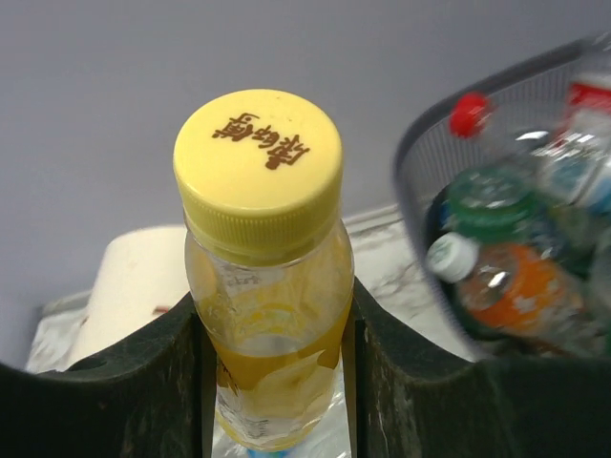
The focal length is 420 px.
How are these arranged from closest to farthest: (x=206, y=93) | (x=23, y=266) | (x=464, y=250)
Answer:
(x=464, y=250) < (x=206, y=93) < (x=23, y=266)

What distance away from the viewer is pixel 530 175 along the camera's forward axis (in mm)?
296

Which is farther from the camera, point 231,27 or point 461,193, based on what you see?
point 231,27

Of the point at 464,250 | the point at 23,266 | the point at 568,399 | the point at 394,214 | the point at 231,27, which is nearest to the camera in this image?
the point at 568,399

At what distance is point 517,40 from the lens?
449mm

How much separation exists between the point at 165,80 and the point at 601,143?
0.41 meters

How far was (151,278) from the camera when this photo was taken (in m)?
0.45

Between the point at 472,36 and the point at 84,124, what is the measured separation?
457 millimetres

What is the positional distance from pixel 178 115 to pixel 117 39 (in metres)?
0.11

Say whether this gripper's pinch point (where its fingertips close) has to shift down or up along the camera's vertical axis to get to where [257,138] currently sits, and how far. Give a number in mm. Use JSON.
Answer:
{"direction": "up", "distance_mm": 37}

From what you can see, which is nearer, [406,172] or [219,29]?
[406,172]

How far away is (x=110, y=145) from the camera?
531 millimetres

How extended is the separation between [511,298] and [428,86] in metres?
0.30

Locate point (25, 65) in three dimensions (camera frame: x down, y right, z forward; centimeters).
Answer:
(-17.1, -29.3, 42.5)

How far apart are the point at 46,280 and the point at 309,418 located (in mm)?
848

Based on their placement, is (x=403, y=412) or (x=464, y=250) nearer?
(x=403, y=412)

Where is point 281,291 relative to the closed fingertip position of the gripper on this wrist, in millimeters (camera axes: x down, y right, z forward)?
(-5, 3, -57)

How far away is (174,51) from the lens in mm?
428

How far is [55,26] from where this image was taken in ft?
1.29

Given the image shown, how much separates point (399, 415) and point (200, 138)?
0.06 metres

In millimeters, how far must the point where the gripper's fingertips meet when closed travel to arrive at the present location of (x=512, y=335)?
213

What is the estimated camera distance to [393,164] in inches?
13.23

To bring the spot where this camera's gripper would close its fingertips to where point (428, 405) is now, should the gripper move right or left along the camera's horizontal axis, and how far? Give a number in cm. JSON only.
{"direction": "right", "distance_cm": 2.4}

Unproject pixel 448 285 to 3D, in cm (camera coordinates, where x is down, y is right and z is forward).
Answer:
(4.0, 10.1, 29.4)

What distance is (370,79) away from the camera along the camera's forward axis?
0.48 metres

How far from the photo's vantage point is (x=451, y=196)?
0.33m

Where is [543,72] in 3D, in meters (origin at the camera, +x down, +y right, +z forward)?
(-0.130, 0.197, 0.343)
